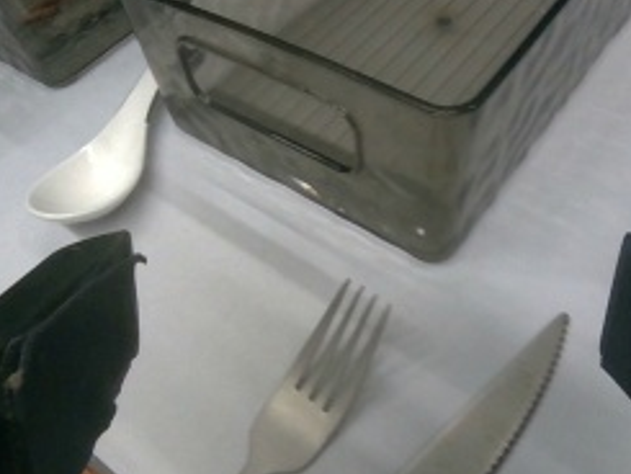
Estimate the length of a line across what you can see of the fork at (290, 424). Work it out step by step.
Real size ≈ 2.3 cm
Edge pixels: (263, 407), (323, 445)
Apparent size = √((323 − 263)² + (445 − 407)²) = 71 px
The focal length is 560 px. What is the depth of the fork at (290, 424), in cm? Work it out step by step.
Depth = focal length × real size ÷ apparent size = 560 × 2.3 ÷ 71 = 18.1 cm
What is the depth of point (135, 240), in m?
0.230
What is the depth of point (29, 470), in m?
0.062
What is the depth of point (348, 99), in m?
0.164
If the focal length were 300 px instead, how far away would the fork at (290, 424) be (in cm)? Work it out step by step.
Depth = focal length × real size ÷ apparent size = 300 × 2.3 ÷ 71 = 9.7 cm
